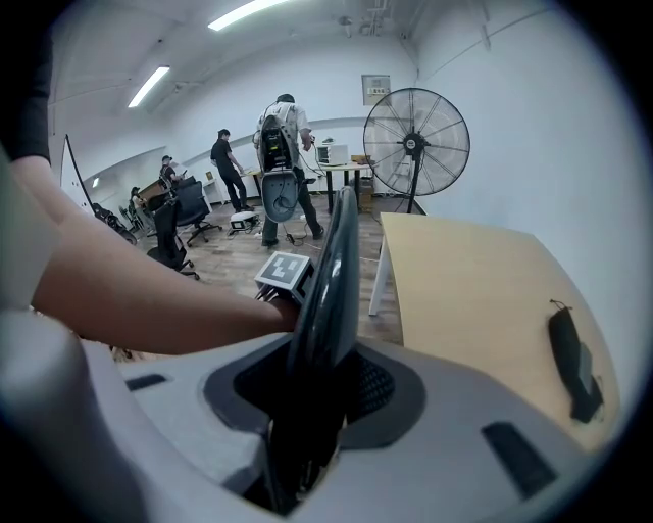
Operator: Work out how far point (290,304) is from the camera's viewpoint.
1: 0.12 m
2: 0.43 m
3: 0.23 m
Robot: 3: 0.23 m
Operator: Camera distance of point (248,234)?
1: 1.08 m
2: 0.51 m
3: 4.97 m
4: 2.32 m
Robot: 4: 2.32 m
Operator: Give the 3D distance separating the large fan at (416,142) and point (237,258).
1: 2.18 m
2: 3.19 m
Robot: 1: 2.18 m
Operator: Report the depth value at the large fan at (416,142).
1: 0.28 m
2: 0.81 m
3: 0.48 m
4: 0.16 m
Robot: 2: 0.81 m
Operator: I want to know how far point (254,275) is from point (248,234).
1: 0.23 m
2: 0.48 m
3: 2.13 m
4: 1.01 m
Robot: 4: 1.01 m
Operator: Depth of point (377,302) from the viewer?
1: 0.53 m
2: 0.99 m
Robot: 2: 0.99 m
